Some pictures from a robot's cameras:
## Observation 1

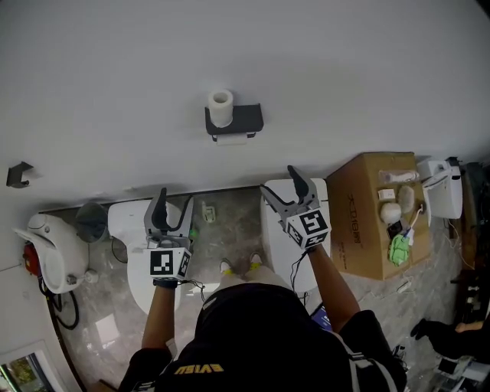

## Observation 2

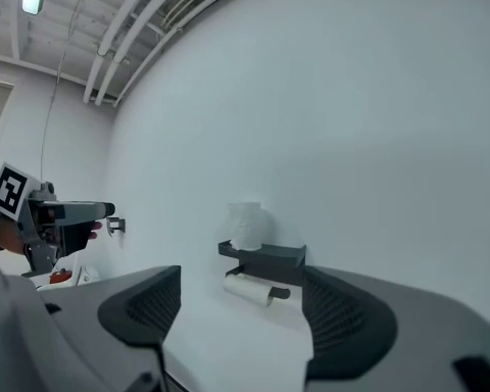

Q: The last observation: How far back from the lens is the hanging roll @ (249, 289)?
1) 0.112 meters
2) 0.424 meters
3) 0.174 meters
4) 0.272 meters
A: 4
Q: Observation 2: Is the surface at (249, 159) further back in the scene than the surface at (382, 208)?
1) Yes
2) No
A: 1
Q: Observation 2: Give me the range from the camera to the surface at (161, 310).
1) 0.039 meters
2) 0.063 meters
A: 2
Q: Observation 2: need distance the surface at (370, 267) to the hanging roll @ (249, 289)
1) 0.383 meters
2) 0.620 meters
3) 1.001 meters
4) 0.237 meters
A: 4
